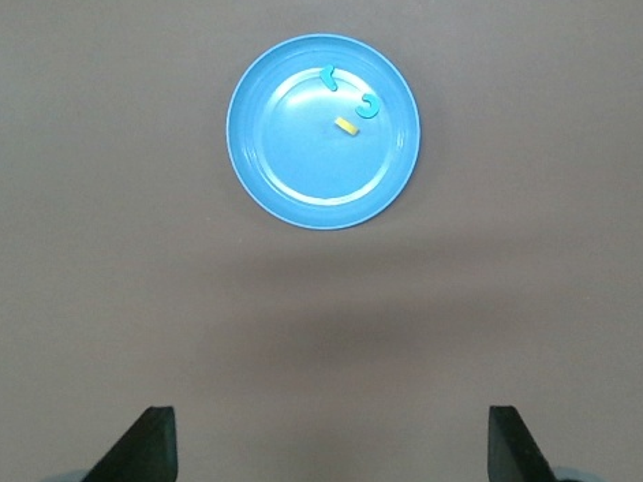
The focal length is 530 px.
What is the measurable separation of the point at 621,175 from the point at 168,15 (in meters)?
0.506

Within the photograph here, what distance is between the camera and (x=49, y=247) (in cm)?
61.6

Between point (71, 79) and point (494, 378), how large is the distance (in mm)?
569

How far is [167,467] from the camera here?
5.95 inches

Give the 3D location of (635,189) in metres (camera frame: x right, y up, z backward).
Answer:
(0.339, 0.056, -0.540)

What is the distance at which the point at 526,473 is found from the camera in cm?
11.3

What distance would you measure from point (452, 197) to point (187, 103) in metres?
0.299

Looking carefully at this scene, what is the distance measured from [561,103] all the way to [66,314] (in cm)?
59.7

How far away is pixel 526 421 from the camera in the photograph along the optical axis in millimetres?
610

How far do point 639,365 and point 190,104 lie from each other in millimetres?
580

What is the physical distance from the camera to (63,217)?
1.991 feet

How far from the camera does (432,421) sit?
0.620 meters

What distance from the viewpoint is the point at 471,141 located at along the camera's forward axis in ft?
1.791

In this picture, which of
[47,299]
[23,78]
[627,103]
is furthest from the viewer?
[47,299]

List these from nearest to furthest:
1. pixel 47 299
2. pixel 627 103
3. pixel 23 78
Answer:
pixel 627 103
pixel 23 78
pixel 47 299

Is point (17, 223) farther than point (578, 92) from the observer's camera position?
Yes

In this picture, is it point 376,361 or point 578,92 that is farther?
point 376,361

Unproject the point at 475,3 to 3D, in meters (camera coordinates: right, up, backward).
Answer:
(0.157, 0.242, -0.515)

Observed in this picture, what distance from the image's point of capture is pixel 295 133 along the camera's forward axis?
0.555 meters

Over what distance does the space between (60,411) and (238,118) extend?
0.412m

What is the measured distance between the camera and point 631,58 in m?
0.512

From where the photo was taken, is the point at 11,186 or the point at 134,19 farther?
the point at 11,186

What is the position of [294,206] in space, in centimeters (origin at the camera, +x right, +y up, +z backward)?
(-2.8, 3.7, -56.7)
